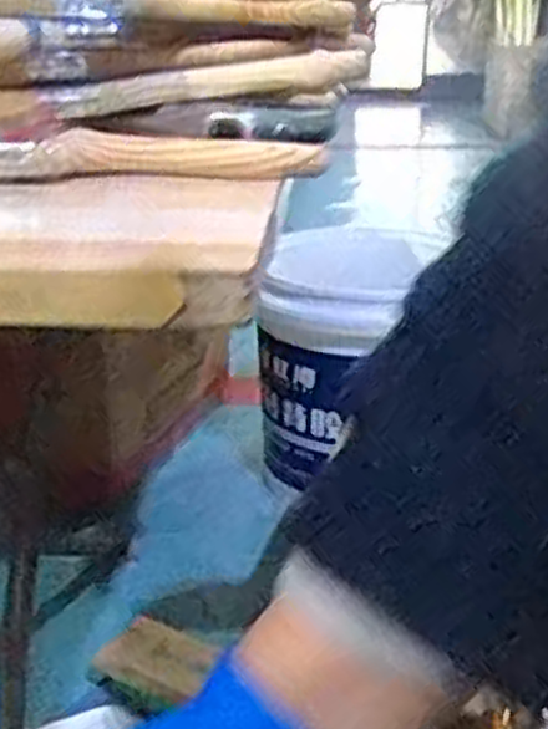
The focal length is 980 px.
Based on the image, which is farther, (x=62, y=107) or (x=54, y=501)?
(x=54, y=501)

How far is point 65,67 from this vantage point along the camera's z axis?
459 millimetres

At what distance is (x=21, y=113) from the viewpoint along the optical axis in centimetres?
44.0

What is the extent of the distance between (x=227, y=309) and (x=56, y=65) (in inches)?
8.96

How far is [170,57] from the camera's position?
1.582 feet

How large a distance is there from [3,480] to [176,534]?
0.614 ft

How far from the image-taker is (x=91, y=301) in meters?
0.289

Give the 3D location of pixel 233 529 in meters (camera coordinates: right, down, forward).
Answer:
(-0.043, 0.176, 1.049)

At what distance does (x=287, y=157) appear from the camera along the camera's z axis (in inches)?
16.20

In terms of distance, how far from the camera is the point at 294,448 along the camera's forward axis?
1024mm

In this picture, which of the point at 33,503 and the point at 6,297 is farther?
the point at 33,503

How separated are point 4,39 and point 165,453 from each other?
0.735 metres

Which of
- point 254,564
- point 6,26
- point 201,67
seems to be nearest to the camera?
point 6,26

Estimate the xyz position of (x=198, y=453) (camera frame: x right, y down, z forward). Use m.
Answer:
(-0.088, 0.104, 1.145)

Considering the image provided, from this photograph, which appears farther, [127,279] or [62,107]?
[62,107]

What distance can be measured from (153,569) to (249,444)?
0.798ft

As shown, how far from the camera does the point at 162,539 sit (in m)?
1.024

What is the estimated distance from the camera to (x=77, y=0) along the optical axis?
0.440 m

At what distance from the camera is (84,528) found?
1011mm

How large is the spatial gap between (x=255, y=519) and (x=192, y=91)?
65.9 centimetres

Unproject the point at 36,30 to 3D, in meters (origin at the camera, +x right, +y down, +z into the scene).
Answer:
(-0.103, -0.145, 0.424)

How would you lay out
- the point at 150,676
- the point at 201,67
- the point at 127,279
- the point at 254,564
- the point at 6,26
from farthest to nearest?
the point at 254,564, the point at 150,676, the point at 201,67, the point at 6,26, the point at 127,279
